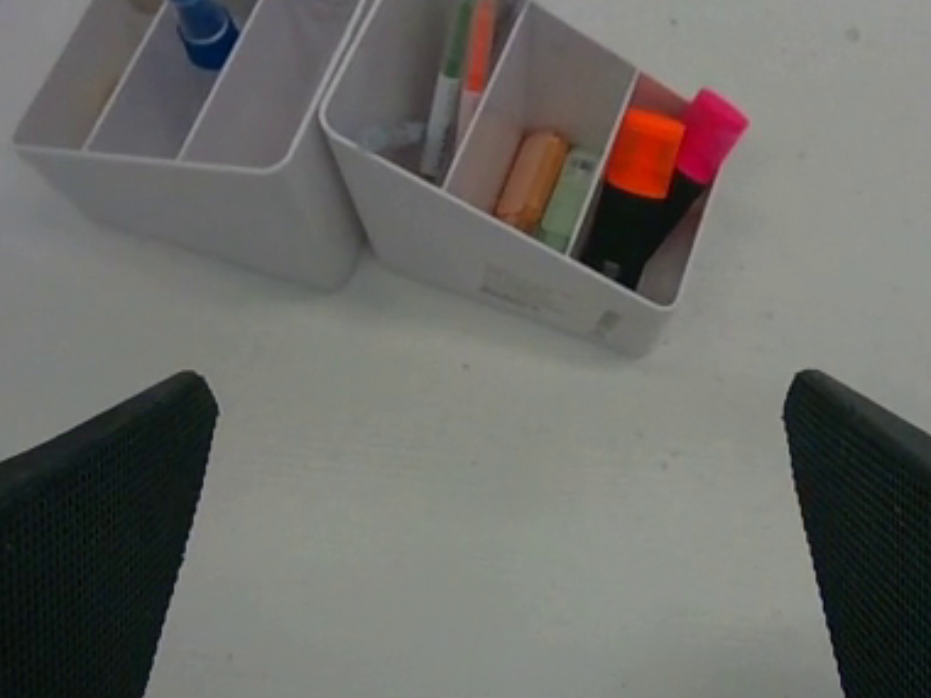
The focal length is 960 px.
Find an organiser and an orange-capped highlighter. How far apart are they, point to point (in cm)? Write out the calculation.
Organiser: pixel (562, 82), depth ≈ 43.1 cm
Orange-capped highlighter: pixel (643, 155), depth ≈ 40.1 cm
Difference across the image ≈ 5.0 cm
Depth difference = 43.1 - 40.1 = 3.0 cm
Straight-line distance = √(difference across the image² + depth difference²) = √(5.0² + 3.0²) = 5.8 cm
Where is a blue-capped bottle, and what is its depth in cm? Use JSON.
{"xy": [209, 30], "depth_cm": 37.7}
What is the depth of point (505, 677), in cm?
40.0
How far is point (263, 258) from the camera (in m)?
0.439
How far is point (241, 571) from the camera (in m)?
0.413
